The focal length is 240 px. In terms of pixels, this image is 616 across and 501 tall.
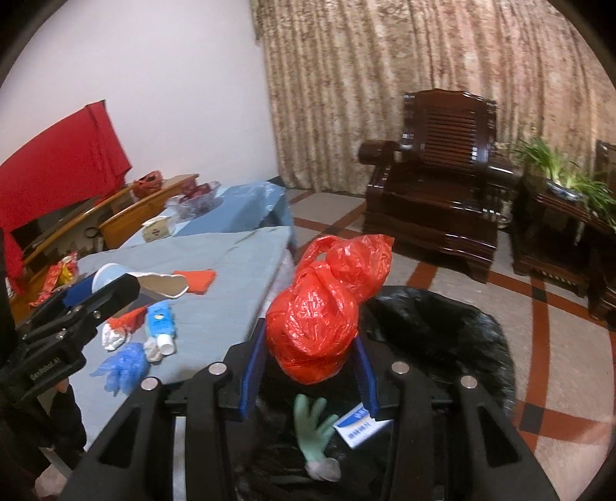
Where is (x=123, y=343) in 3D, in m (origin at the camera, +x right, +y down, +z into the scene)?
(-0.376, 0.164, 0.353)

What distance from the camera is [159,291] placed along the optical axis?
162 mm

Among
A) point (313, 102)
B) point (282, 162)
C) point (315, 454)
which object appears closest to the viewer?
point (315, 454)

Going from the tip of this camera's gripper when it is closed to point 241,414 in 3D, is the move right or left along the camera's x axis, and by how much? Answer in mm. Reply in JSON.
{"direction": "left", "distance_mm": 23}

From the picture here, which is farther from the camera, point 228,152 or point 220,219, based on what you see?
point 228,152

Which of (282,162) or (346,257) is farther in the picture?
(282,162)

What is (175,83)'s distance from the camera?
4.558 feet

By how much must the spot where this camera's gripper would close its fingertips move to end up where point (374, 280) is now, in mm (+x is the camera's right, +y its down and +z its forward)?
(33, -28, -12)

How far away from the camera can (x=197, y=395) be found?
0.204 feet

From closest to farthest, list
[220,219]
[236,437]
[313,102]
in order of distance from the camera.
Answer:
[236,437] < [220,219] < [313,102]

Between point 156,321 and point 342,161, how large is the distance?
219.8cm

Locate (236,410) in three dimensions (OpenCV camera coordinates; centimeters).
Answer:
(-2.3, 4.7, 6.2)

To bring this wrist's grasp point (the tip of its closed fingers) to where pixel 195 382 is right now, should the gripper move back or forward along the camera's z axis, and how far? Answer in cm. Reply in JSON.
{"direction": "back", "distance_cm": 6.2}

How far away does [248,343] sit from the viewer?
9.9 cm

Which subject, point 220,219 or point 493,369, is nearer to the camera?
point 493,369

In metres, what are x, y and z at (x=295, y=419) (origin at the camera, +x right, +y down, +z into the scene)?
(-0.019, 0.231, 0.294)

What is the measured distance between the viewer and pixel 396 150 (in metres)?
1.310

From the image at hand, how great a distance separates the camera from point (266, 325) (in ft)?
0.375

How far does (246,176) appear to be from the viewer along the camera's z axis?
2.369 m

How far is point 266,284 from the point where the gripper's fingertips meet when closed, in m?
0.297

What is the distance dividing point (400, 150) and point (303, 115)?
1.198 meters

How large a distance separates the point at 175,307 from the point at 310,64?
241.3 centimetres

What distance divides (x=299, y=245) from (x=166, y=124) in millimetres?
1581

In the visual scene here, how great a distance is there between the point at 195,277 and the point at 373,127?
1985 millimetres

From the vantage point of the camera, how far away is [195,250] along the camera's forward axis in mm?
623

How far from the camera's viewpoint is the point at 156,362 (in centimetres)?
31.4

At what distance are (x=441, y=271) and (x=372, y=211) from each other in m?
0.515
